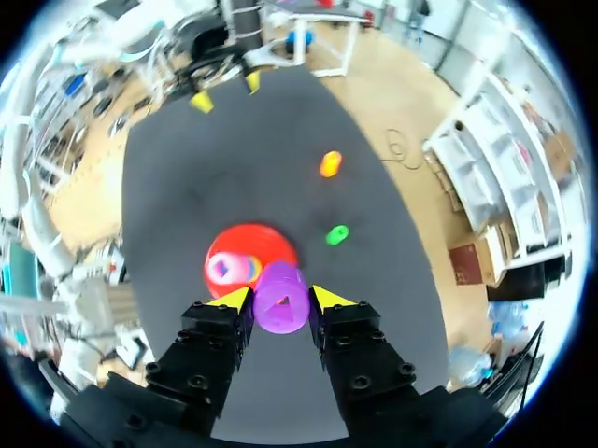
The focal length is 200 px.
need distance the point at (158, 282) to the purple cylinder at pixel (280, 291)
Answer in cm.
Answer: approximately 39.9 cm
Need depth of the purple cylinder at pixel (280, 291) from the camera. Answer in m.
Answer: approximately 0.104 m
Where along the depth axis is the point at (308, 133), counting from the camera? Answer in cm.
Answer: approximately 44.6 cm
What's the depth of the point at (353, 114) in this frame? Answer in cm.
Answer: approximately 139.5 cm
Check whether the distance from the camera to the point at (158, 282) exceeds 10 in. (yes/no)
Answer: yes
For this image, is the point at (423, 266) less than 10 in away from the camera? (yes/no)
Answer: no
